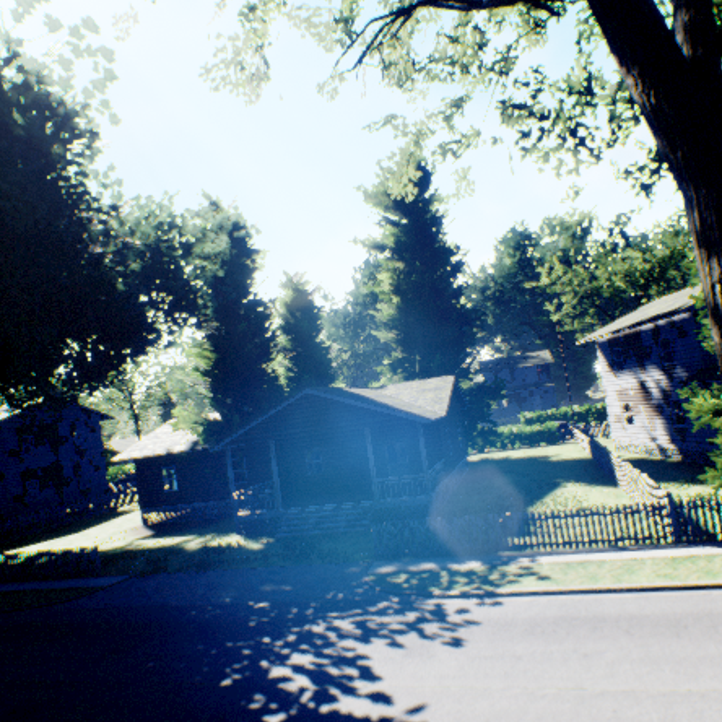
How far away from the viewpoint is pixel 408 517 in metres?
23.5

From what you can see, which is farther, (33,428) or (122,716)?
(33,428)

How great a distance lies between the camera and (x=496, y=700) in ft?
28.6

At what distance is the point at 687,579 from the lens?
12.3 metres

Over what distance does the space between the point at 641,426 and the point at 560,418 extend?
29601 mm

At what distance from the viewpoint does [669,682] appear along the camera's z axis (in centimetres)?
851

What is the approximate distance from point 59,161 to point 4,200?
186 inches

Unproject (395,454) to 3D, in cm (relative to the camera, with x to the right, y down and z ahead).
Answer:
(267, 717, 3903)

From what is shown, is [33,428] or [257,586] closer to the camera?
[257,586]

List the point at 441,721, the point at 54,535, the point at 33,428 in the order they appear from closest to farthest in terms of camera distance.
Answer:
the point at 441,721 < the point at 54,535 < the point at 33,428

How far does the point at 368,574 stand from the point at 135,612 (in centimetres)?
739

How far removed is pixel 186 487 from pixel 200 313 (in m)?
11.0

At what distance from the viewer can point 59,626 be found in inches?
625

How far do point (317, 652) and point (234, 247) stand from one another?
25.5m

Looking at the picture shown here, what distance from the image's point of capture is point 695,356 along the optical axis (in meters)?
26.6

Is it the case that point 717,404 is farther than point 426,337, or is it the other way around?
point 426,337

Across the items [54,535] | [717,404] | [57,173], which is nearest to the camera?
[717,404]

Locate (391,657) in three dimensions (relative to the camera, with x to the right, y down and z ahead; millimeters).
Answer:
(646, 6312, 10798)

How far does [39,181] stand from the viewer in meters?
22.9

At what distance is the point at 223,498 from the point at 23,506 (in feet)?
64.1

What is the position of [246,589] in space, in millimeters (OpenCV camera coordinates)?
(-3717, 7485, 16742)

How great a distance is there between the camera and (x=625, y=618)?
11.0m

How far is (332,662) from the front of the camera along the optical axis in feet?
35.9
